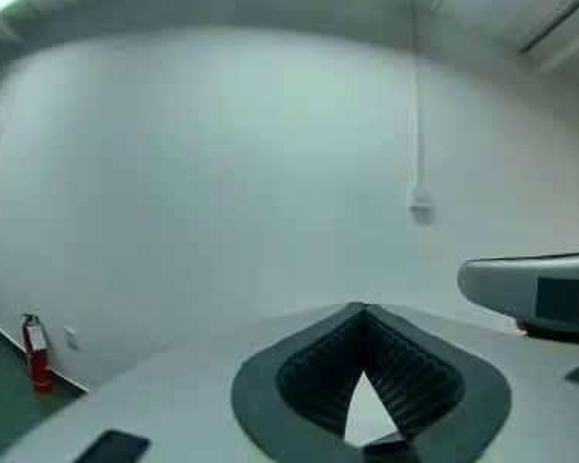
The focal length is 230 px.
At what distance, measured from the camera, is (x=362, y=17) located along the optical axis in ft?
3.089

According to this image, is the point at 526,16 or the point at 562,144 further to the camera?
the point at 562,144

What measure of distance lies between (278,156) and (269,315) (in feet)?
2.174

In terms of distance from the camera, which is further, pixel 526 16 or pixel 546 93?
pixel 546 93

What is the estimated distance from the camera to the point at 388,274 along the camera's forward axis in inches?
36.49

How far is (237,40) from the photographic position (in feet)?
3.301

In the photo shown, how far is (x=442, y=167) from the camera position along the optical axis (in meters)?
0.902

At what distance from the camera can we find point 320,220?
955mm

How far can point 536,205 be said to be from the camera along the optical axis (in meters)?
0.840

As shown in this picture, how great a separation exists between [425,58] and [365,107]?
0.541 m

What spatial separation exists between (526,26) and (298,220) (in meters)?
1.987

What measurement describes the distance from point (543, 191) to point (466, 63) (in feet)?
3.172

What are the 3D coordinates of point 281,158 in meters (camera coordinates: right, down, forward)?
(-0.041, -0.311, 0.972)

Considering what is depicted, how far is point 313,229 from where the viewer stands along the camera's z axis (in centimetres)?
95.7

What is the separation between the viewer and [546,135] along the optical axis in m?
0.815

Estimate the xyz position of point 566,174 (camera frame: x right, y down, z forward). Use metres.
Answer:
(1.830, -0.306, 0.801)

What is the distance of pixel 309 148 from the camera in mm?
962

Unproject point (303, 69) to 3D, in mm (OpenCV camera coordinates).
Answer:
(26, -784, 970)

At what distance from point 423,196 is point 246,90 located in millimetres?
963

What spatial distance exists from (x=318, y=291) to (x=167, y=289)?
0.649 metres
